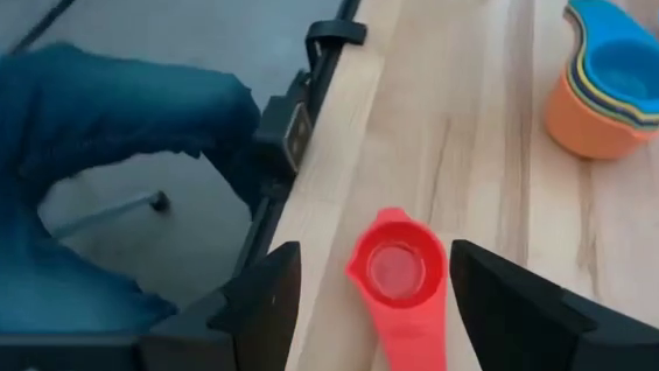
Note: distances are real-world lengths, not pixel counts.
The straight-line distance between pixel 291,57 and pixel 268,7 is 0.4m.
The straight-line distance between pixel 217,11 and pixel 369,6 is 1.6m.
The straight-line distance between pixel 168,246 and pixel 547,338 is 1.3m.
Checking pixel 291,57 against pixel 369,6, the one with less depth is pixel 369,6.
Between pixel 317,75 and pixel 217,11, the one that comes first in depth is pixel 317,75.
For pixel 268,7 versus pixel 547,338, closer to the camera is pixel 547,338.
Pixel 168,246 appears at a camera distance of 1.2m.
